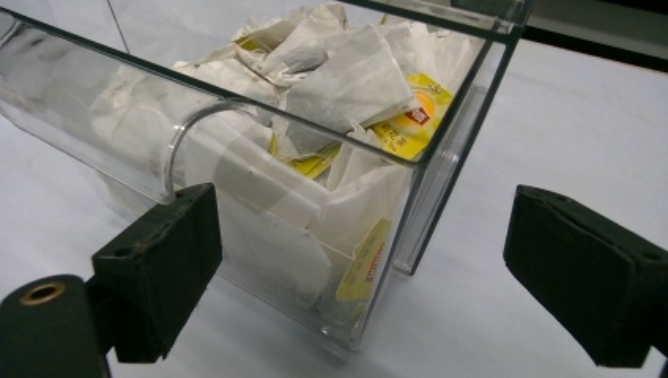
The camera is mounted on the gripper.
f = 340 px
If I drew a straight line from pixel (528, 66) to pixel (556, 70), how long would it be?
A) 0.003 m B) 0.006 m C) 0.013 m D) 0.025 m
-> D
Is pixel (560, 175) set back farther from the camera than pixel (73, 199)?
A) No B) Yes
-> B
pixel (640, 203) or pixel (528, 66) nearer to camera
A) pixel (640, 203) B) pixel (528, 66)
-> A
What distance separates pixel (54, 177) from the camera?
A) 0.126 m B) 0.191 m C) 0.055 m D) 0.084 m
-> B
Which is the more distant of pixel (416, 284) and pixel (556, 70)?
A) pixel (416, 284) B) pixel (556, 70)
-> B
